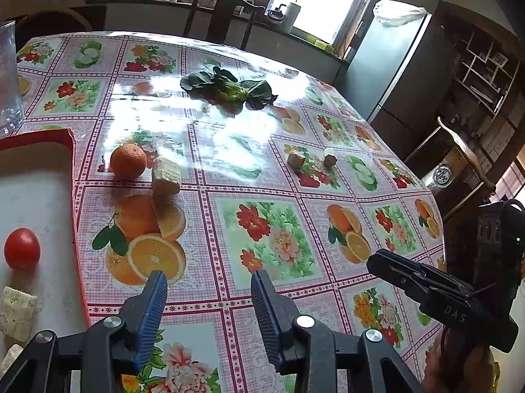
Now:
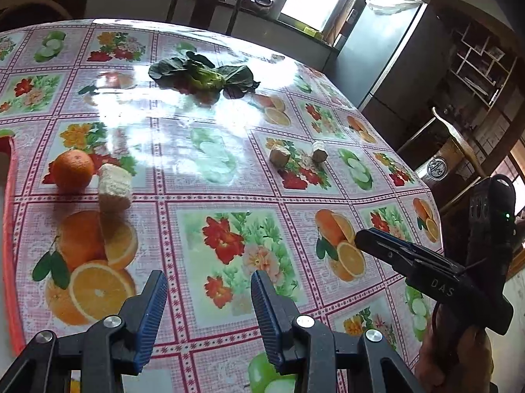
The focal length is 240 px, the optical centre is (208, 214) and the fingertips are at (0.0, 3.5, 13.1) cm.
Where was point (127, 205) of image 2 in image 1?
[177, 190]
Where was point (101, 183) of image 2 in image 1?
[157, 171]
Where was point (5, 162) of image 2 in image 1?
[59, 152]
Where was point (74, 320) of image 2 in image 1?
[132, 281]
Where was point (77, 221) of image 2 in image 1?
[133, 202]
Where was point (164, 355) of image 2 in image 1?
[209, 310]
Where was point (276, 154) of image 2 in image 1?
[293, 158]
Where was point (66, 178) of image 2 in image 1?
[126, 167]
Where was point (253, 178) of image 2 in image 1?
[275, 177]
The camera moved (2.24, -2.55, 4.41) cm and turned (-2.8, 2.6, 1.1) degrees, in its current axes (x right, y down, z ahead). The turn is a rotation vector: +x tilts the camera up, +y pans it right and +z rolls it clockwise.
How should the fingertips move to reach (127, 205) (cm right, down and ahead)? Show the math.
Match in image 1: (177, 190)
Lens distortion: too large to triangulate
Estimated depth ≈ 17.6 cm
Right of the camera ≈ -6.2 cm
Down from the camera ≈ -0.7 cm
From the fingertips = (right, down, depth) - fingertips = (-6.2, -0.7, 17.6) - (0.0, 3.5, 13.1) = (-6.2, -4.2, 4.5) cm
Is that point where the fingertips would close? no
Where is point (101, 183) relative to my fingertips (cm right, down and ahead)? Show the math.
Match in image 1: (157, 171)
Lens distortion: too large to triangulate
Estimated depth ≈ 16.3 cm
Right of the camera ≈ -7.8 cm
Down from the camera ≈ -2.3 cm
From the fingertips = (right, down, depth) - fingertips = (-7.8, -2.3, 16.3) - (0.0, 3.5, 13.1) = (-7.8, -5.8, 3.2) cm
Is that point where the fingertips would close? no
